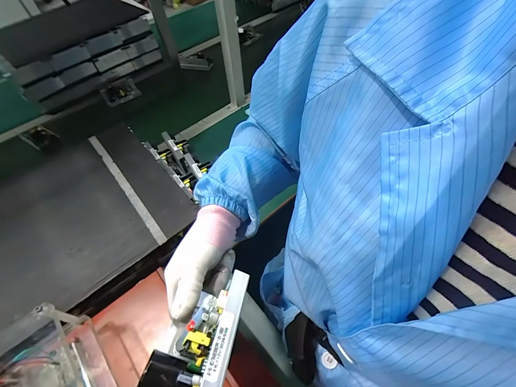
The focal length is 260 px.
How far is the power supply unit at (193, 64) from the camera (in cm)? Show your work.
Opposite edges: (178, 61), (213, 65)
Physical span: about 15.2 cm
Span in the image = sqrt((213 - 178)^2 + (65 - 61)^2) = 35 px
Depth = focal length * physical span / span in the image = 260 * 15.2 / 35 = 112.9 cm
